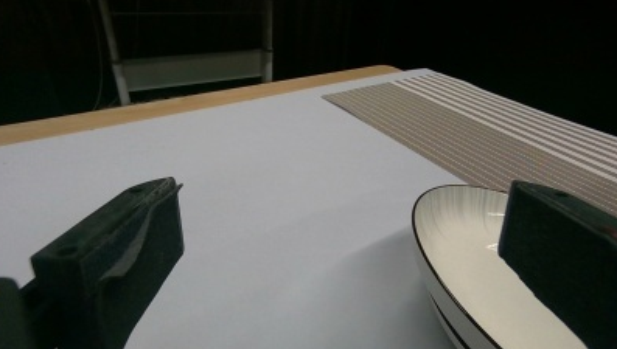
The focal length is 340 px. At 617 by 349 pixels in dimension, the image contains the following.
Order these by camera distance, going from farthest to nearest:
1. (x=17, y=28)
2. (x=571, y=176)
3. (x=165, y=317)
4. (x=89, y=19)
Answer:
(x=89, y=19)
(x=17, y=28)
(x=571, y=176)
(x=165, y=317)

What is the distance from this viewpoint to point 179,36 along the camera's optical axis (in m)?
1.599

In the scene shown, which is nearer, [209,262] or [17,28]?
[209,262]

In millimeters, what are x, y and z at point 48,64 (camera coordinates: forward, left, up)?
(1337, 1036, 441)

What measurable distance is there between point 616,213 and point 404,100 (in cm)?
29.2

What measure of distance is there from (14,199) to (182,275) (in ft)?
0.556

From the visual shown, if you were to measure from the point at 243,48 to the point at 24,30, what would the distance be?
892mm

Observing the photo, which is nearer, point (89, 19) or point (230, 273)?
point (230, 273)

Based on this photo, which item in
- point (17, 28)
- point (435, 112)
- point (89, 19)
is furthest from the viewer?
point (89, 19)

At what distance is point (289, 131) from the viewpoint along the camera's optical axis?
41.3 cm

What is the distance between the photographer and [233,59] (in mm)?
1730

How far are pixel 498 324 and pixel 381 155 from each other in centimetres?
21.0

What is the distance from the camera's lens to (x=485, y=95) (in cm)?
56.9

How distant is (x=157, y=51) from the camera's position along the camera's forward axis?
1.586 meters

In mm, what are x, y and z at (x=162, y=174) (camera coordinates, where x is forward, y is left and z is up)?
(321, 139, 0)

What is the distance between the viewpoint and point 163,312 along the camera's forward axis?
203 mm

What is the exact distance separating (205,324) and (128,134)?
26.5 cm

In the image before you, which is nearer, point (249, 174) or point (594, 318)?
point (594, 318)

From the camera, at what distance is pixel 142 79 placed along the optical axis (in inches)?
61.71

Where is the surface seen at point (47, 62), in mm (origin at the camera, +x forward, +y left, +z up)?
(1322, 1031, 442)

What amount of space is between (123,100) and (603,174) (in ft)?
5.530

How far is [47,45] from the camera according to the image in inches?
52.77

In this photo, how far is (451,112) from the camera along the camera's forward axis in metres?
0.495
